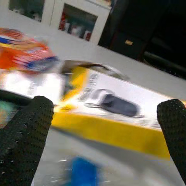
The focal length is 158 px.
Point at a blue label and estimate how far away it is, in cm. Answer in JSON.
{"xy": [82, 172], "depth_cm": 12.1}
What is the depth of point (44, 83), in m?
0.223
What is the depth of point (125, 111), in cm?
21.3
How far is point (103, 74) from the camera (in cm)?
24.4
